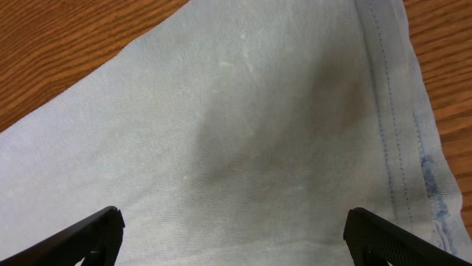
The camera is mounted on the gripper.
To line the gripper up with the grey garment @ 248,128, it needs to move 0.3 inches right.
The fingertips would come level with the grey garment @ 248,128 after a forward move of 2.4 inches.
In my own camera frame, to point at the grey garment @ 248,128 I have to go up.
